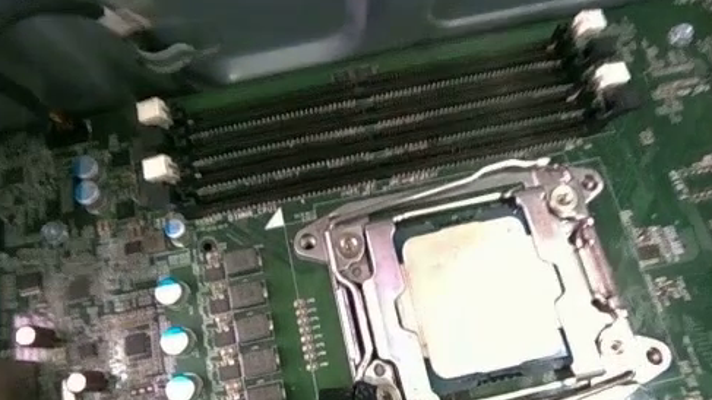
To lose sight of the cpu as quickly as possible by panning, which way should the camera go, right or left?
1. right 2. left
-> 2. left
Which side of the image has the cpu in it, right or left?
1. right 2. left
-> 1. right
